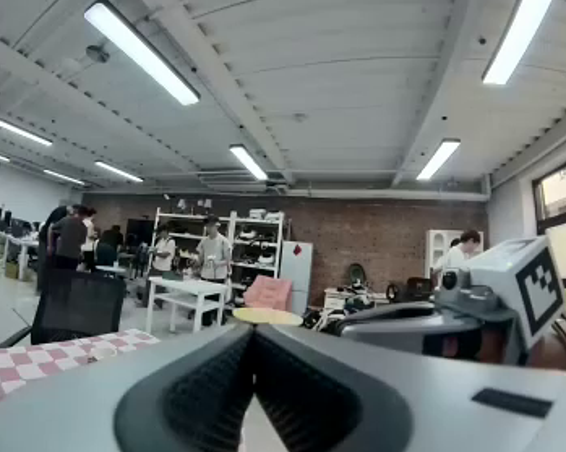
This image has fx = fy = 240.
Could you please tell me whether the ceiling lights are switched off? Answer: No, the ceiling lights are switched on.
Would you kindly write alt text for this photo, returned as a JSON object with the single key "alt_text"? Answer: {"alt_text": "Wide-angle view from a gripper in a busy workshop, with people standing near white tables and shelves in front of a brick wall."}
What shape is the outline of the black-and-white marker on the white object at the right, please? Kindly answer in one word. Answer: Square
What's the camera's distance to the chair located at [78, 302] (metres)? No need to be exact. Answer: The depth of the chair located at [78, 302] is 1.1 m.
